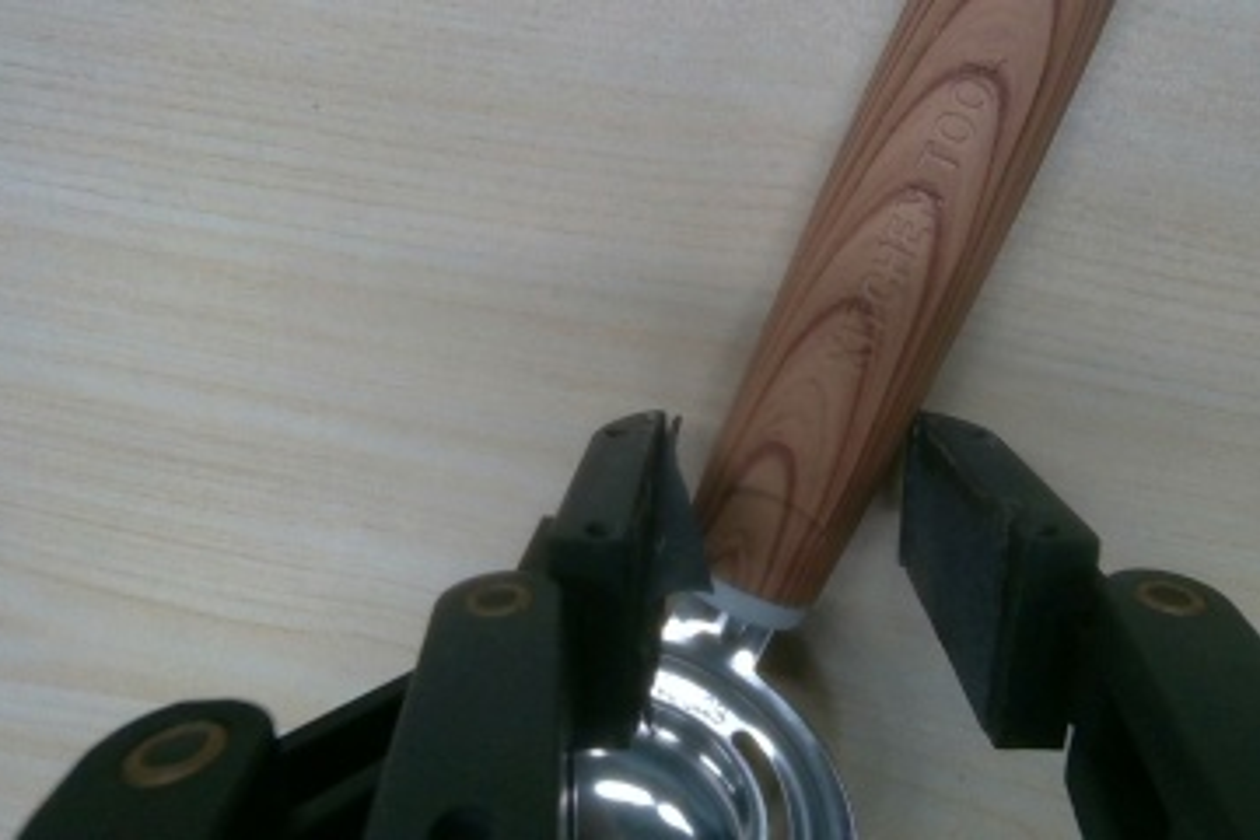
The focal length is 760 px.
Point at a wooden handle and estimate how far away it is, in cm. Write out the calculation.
Position in the image: (894, 264)
Edge pixels: (799, 247), (962, 322)
Size in pixels = sqrt((962 - 799)**2 + (322 - 247)**2) = 179 px
True size ~ 2.4 cm
Depth = focal length * true size / size in pixels = 760 * 2.4 / 179 = 10.2 cm
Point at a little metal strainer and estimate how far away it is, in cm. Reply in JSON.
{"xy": [712, 775], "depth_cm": 9.2}
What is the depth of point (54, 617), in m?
0.145
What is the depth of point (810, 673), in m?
0.128
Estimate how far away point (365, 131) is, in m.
0.115
